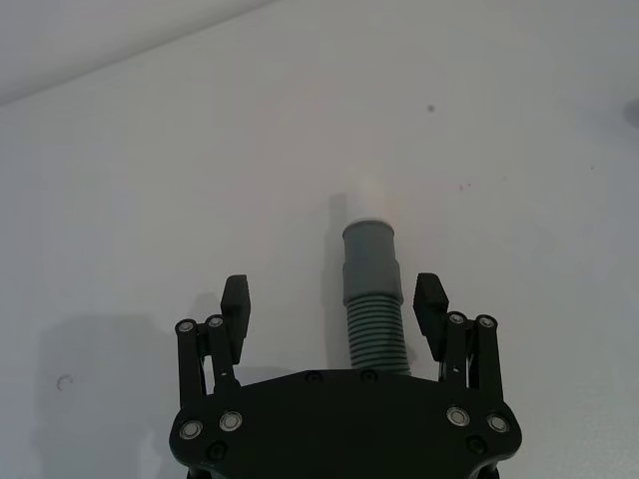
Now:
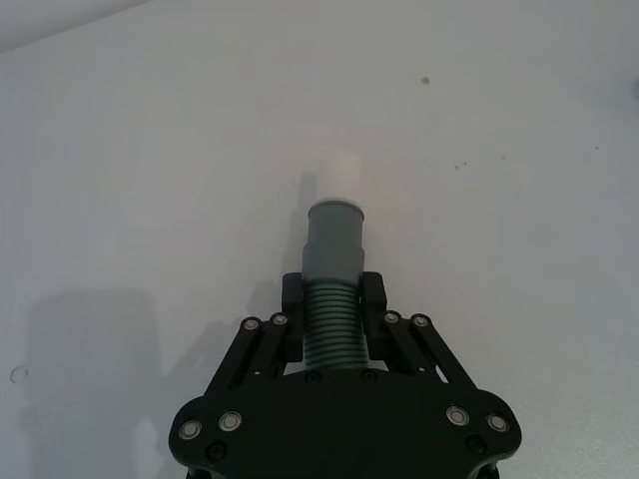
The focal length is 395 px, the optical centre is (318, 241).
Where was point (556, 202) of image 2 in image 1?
[559, 216]
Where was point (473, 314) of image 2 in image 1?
hidden
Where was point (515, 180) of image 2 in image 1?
[520, 197]
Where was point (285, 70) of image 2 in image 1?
[304, 104]
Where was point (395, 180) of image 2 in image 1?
[410, 201]
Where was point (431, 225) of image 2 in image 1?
[445, 241]
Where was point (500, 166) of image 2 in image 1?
[506, 185]
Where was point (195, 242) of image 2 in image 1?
[231, 263]
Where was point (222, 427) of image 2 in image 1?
on the gripper
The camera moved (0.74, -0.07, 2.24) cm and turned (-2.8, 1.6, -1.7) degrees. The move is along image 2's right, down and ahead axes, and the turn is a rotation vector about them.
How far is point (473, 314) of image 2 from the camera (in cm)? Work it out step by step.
Same point in image 1: hidden, so can't triangulate
Depth ≈ 18.6 cm
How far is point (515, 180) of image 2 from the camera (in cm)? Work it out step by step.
Same point in image 1: (520, 197)
Lens distortion: small
Corrected for the turn = (520, 197) rotated by (2.8, -1.6, 1.7) degrees = (509, 184)
Parallax in x = 509 - 515 = -6 px, too small to triangulate
Depth ≈ 21.4 cm
